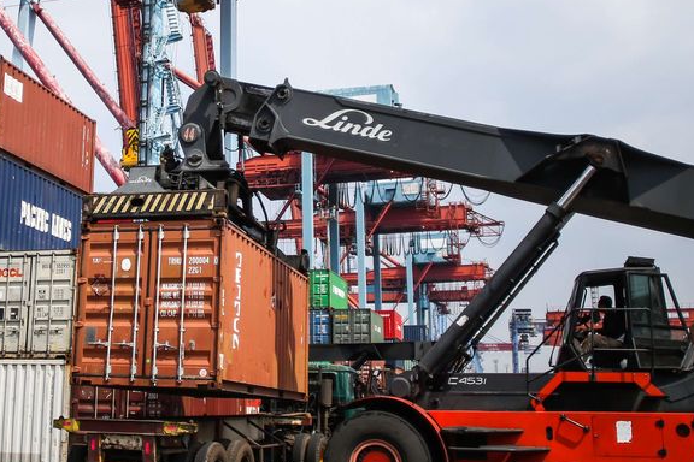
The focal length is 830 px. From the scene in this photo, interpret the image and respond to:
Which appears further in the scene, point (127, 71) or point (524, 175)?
point (127, 71)

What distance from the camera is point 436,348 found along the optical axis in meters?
10.8

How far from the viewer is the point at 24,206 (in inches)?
811

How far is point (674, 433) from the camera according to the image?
32.1 ft

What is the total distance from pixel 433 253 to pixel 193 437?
59890 mm

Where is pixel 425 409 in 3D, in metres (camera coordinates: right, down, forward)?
(0.98, 2.26, 10.76)

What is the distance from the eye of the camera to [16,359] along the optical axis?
18.0 m

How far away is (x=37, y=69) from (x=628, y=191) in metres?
27.4

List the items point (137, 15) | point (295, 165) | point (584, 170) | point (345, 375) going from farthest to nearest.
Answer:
1. point (295, 165)
2. point (137, 15)
3. point (345, 375)
4. point (584, 170)

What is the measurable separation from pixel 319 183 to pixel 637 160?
36.6 meters

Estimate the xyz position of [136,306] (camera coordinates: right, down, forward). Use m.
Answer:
(-2.97, 1.05, 11.58)

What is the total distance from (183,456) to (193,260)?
2653 mm

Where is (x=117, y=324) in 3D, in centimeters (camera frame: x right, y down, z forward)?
(-326, 131, 1166)

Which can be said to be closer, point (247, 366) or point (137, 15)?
point (247, 366)

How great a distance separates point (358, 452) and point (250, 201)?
4.35 m

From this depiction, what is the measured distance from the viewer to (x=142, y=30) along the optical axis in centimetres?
2672

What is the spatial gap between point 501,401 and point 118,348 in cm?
524

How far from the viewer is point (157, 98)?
1049 inches

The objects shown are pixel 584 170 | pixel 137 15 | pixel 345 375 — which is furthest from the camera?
pixel 137 15

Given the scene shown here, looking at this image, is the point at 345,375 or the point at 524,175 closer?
the point at 524,175

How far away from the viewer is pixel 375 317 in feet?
112

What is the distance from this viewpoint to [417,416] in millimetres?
10496

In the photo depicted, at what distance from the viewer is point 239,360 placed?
39.2 ft
